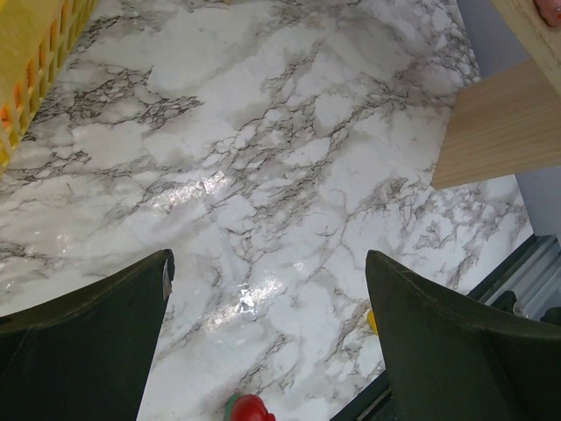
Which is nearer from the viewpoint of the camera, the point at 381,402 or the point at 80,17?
the point at 80,17

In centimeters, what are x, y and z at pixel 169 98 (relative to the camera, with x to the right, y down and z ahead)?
(-11.3, -11.5, 34.0)

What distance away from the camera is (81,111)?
0.982 feet

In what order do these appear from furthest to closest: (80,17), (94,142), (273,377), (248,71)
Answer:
(248,71)
(273,377)
(94,142)
(80,17)

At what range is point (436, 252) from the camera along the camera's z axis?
51.3 cm

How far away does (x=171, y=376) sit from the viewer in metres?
0.310

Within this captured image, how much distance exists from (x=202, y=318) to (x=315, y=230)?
0.530 feet

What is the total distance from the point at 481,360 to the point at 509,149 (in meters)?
0.471

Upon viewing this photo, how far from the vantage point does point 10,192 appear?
26.8cm

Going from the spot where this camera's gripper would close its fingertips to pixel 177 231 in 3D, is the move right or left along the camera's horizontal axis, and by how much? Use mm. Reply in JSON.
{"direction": "left", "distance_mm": 95}

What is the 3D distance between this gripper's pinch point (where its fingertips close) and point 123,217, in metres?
0.209

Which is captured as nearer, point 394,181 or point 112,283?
point 112,283

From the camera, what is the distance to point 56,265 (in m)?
0.277

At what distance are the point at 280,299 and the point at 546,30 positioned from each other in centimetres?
34.7

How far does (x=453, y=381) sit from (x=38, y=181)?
31.9cm

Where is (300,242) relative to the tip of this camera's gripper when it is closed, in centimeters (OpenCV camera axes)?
(2.6, 1.3, 24.6)

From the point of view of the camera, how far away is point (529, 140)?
0.423 metres

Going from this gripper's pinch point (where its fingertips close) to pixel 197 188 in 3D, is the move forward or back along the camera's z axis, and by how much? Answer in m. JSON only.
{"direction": "forward", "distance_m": 0.194}

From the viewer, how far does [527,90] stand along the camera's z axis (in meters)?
0.463

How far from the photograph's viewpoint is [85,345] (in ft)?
0.277

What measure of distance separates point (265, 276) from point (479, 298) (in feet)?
1.295

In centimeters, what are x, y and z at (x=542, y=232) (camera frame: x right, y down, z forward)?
(52.8, 3.7, 69.1)

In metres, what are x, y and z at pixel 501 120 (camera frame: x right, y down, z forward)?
(0.307, -0.132, 0.477)

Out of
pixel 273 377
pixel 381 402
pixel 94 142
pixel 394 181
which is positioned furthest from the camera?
pixel 394 181

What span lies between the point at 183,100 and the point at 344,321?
30.9 centimetres

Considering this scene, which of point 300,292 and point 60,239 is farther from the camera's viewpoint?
point 300,292

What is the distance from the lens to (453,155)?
519mm
